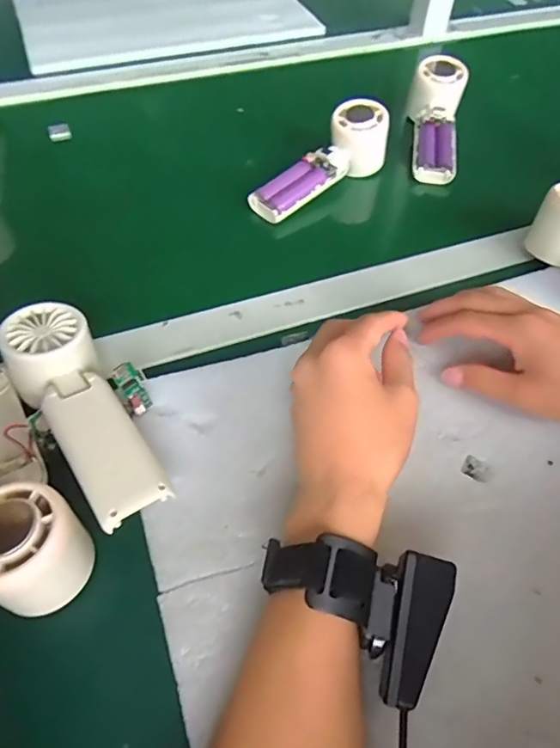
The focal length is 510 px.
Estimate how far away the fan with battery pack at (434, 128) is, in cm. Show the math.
Edges: (442, 54), (425, 184)
True span: about 14.5 cm
Apparent span = sqrt((442 - 425)^2 + (184 - 54)^2) = 131 px
Distance from the camera = focal length * true span / apparent span = 510 * 14.5 / 131 = 56.5 cm
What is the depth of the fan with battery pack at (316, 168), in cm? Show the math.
Edges: (269, 223), (385, 107)
True span: about 16.5 cm
Apparent span = sqrt((385 - 269)^2 + (223 - 107)^2) = 164 px
Distance from the camera = focal length * true span / apparent span = 510 * 16.5 / 164 = 51.3 cm
